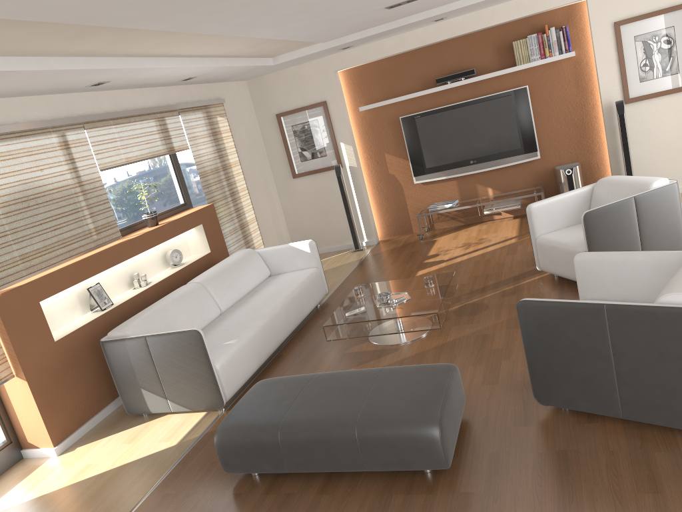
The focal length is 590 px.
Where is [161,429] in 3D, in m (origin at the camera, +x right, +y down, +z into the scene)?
(-1.27, 1.23, 4.17)

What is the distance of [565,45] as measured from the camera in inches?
263

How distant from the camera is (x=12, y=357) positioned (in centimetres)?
403

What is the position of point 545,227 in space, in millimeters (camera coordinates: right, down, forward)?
(1761, -250, 5096)

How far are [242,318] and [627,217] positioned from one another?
123 inches

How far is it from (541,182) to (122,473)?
5786 mm

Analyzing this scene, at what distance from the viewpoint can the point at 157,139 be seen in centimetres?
593

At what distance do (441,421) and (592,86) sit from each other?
5480 mm

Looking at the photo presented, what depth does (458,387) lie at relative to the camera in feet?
10.6

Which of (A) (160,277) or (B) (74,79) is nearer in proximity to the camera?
(B) (74,79)

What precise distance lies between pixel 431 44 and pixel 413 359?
4.50 m

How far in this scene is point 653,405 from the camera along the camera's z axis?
9.00ft

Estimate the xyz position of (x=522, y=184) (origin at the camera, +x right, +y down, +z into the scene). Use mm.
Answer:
(2285, -901, 7437)

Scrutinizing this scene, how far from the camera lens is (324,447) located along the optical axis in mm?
2989

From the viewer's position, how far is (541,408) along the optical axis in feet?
10.6

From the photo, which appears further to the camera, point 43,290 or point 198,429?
point 43,290

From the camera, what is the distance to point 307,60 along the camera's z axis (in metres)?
7.33

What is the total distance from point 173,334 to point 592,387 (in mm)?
2656

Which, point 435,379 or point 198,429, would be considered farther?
point 198,429

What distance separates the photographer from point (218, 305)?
17.2ft

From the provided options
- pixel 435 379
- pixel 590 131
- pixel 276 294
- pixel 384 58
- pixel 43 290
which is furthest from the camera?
pixel 384 58

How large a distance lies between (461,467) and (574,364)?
2.49ft

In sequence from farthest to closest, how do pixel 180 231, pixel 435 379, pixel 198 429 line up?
pixel 180 231
pixel 198 429
pixel 435 379
